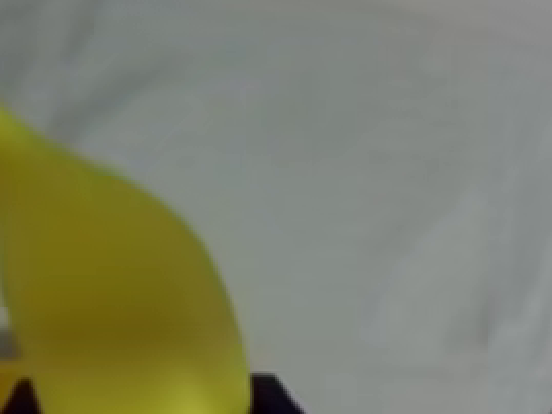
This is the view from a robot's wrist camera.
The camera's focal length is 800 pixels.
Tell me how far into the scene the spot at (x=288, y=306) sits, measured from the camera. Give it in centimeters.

43.1 cm

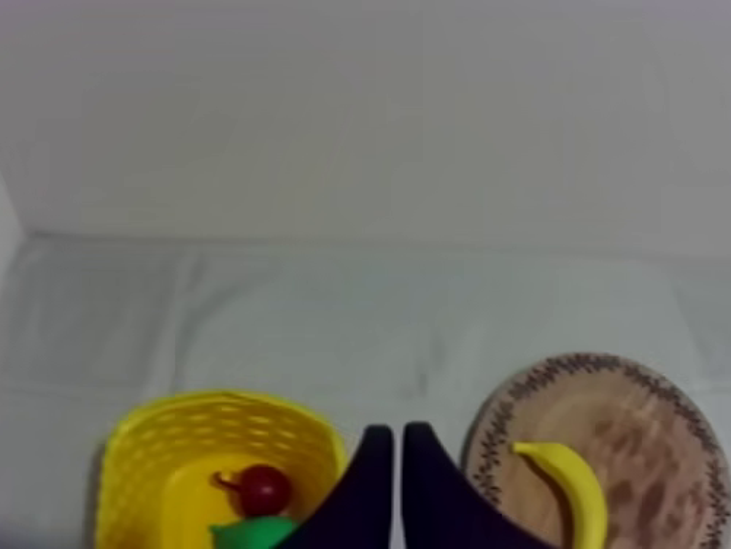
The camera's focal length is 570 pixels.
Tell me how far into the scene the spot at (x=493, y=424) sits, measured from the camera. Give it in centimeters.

56.5 cm

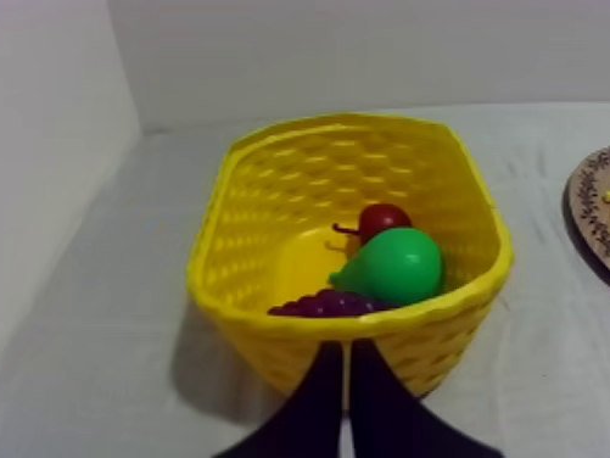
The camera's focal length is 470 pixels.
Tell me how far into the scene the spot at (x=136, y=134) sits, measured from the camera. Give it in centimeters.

71.6 cm

